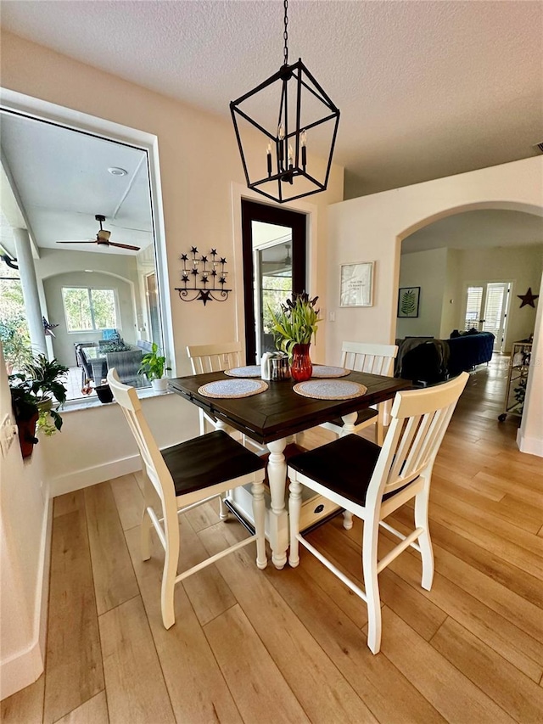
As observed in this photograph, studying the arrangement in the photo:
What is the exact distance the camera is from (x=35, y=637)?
1.06 m

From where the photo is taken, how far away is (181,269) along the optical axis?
2480 millimetres

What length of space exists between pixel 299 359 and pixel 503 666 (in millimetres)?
1508

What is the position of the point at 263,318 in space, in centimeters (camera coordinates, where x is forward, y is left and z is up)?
(324, 9, 49)

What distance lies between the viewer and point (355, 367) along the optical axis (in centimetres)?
252

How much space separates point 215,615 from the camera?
1250 mm

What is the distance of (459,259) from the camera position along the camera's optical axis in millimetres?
7766

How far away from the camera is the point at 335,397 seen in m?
1.43

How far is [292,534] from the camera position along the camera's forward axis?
146 cm

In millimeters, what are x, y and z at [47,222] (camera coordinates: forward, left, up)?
(2211, 1720, 1066)

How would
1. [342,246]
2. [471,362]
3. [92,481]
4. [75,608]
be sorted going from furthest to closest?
1. [471,362]
2. [342,246]
3. [92,481]
4. [75,608]

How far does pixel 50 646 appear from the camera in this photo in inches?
45.3

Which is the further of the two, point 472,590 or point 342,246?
point 342,246

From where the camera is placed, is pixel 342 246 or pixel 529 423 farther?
pixel 342 246

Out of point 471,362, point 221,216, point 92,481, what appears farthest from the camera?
point 471,362

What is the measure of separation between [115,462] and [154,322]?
47.9 inches

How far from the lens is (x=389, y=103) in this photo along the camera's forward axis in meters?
2.36

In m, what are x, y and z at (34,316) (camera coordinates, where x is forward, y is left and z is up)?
(2.04, 1.68, 0.32)

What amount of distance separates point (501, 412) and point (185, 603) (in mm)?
3968

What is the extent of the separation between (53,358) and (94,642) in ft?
5.87

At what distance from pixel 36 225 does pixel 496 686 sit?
3.49m

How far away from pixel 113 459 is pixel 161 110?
278cm

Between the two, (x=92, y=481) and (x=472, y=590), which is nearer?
(x=472, y=590)
